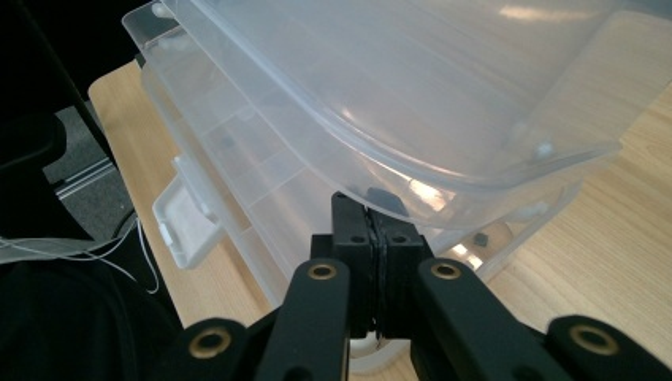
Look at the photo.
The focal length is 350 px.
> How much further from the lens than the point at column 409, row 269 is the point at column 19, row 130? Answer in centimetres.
31.2 centimetres
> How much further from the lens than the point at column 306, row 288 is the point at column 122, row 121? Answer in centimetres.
37.5 centimetres
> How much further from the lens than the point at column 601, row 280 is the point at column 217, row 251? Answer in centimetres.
6.5 centimetres
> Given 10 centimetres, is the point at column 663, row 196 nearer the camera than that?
Nope
